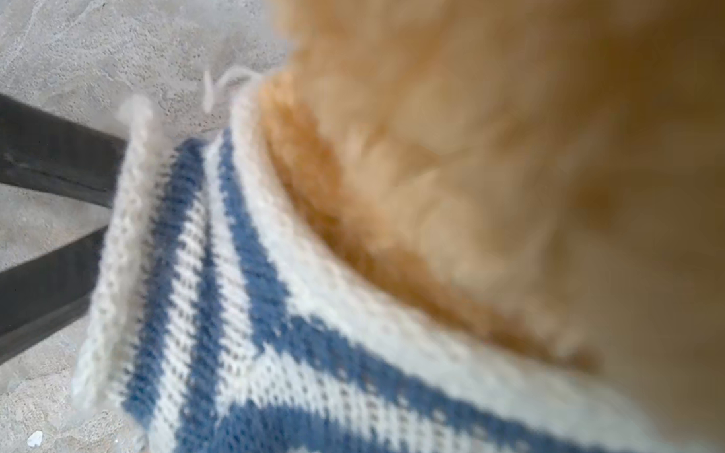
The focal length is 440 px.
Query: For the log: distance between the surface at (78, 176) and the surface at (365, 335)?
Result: 6 centimeters.
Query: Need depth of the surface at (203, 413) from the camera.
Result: 7 centimeters.
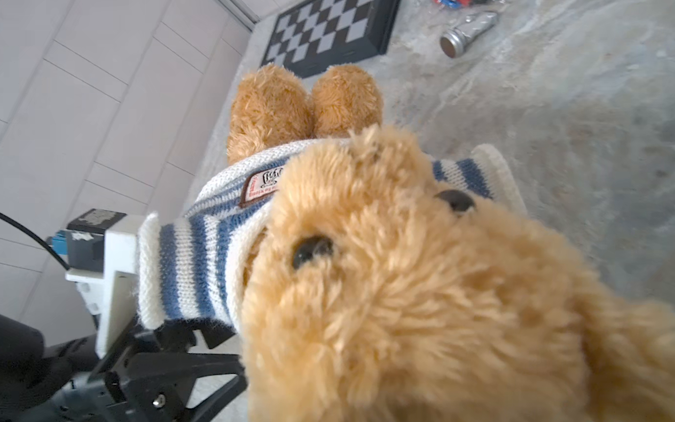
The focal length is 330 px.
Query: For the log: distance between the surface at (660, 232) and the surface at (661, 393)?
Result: 20 centimeters.
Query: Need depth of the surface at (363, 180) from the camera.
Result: 8 centimeters.
